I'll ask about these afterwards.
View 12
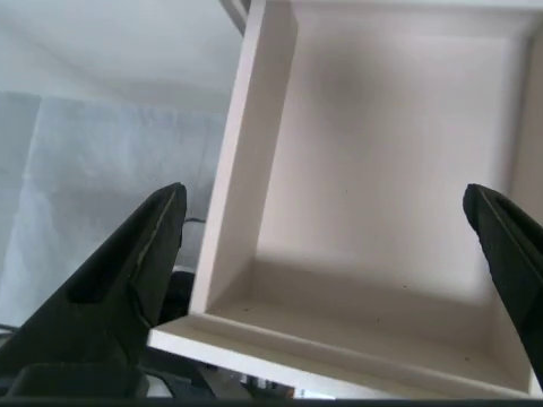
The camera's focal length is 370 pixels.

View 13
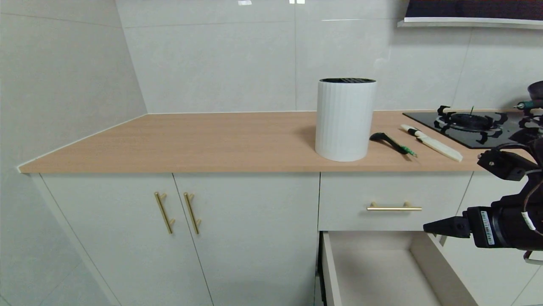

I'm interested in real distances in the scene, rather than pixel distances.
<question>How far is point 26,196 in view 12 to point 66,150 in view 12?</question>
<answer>Straight line: 7.7 in.</answer>
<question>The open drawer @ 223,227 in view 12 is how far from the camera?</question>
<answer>The open drawer @ 223,227 in view 12 sits about 16.7 in away.</answer>
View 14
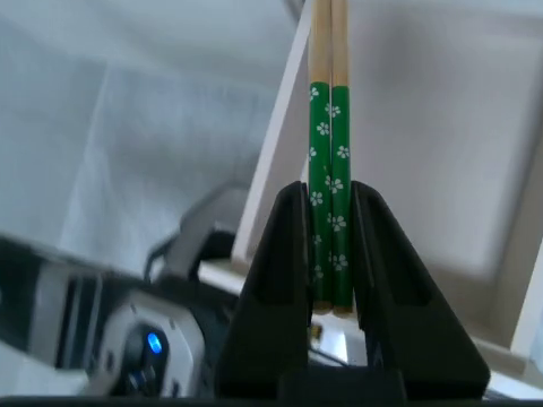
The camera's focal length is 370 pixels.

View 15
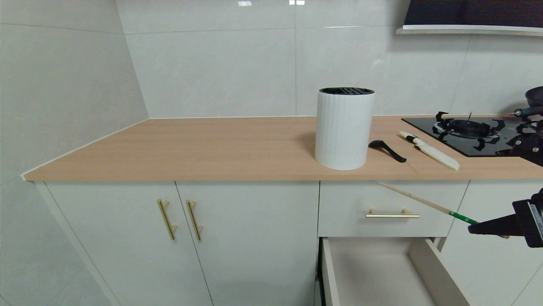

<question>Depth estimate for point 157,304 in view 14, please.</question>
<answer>17.7 in or so.</answer>
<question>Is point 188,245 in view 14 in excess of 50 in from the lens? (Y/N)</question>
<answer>N.</answer>
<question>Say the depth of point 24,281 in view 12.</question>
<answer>It's 46.5 in away.</answer>
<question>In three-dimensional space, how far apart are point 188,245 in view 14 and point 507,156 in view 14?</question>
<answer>Estimated: 25.0 in.</answer>
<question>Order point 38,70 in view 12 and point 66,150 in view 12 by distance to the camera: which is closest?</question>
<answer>Point 38,70 in view 12 is closest.</answer>
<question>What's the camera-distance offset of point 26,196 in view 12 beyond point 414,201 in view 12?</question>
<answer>That's about 27.7 in.</answer>
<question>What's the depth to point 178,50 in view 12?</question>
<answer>Approximately 19.1 in.</answer>
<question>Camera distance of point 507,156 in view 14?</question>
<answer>Estimated at 20.1 in.</answer>
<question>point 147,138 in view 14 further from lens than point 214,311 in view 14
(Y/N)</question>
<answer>Y.</answer>
